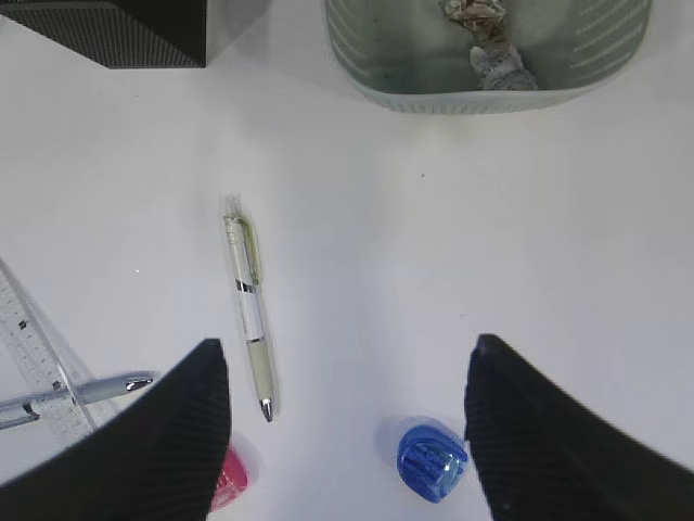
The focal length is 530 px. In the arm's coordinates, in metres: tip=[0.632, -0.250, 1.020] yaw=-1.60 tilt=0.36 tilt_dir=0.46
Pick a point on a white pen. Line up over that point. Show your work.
White pen: pixel (240, 233)
Spot straight below the gripper: (397, 241)
Gap right in the picture: about -0.103 m
Gap up in the picture: about 0.004 m
Picture right, in the arm's axes = (cos(yaw), sin(yaw)) = (cos(-1.60), sin(-1.60)) = (-0.029, -1.000)
Picture up, in the arm's axes = (-sin(yaw), cos(yaw)) = (1.000, -0.029)
Move = gap right * picture right + gap up * picture up = -0.103 * (-0.029, -1.000) + 0.004 * (1.000, -0.029) = (0.007, 0.103) m
New position = tip + move = (0.632, -0.250) + (0.007, 0.103) = (0.639, -0.147) m
Length of the move = sqrt(0.007^2 + 0.103^2) = 0.103 m
Lined up before moving (within 0.02 m)? 0.103 >= 0.02, so no
